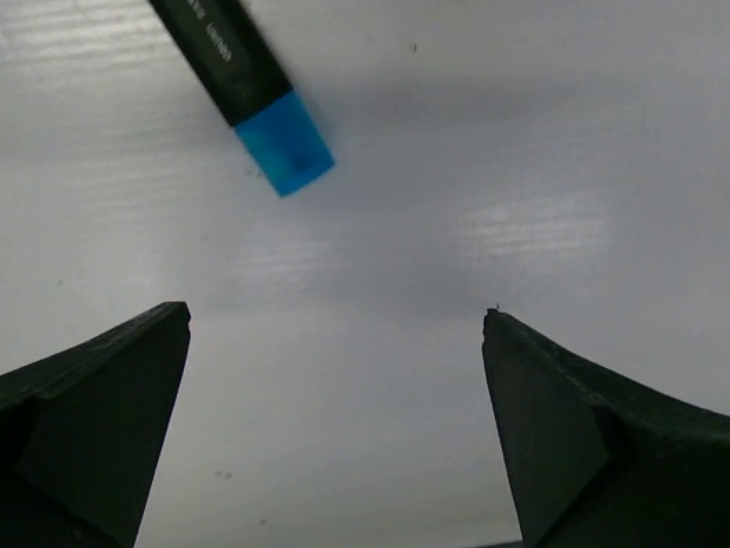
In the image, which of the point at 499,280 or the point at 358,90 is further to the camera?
the point at 499,280

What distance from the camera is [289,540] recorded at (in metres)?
0.30

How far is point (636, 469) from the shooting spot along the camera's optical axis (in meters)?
0.07

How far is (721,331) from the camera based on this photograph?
0.891 ft

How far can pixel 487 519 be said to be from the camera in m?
0.31

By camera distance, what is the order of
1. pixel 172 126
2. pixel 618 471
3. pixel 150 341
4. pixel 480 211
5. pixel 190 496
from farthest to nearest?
pixel 190 496, pixel 480 211, pixel 172 126, pixel 150 341, pixel 618 471

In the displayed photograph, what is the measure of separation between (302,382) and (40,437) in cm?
18.0

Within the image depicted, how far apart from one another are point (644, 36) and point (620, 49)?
10mm

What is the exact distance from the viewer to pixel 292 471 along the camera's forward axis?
0.28 m

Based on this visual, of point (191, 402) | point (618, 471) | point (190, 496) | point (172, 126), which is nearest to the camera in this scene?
point (618, 471)

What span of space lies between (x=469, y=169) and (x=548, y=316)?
8.4 cm

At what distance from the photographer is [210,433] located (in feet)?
0.87

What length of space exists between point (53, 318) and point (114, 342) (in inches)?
5.66

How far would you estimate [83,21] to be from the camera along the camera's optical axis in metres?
0.18

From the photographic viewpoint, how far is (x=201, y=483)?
0.28 m

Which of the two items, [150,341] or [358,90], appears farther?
[358,90]

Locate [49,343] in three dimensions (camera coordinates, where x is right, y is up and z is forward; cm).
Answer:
(-13.8, -3.1, 23.4)

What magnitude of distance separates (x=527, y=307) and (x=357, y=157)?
107 mm

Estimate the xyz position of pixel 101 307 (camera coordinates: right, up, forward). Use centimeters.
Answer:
(-11.3, -1.4, 22.9)

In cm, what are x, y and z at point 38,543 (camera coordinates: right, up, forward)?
(-5.0, -4.1, 8.2)

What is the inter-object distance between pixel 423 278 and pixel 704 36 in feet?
0.47

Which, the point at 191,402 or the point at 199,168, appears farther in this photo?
the point at 191,402

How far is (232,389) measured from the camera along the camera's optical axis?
0.837ft
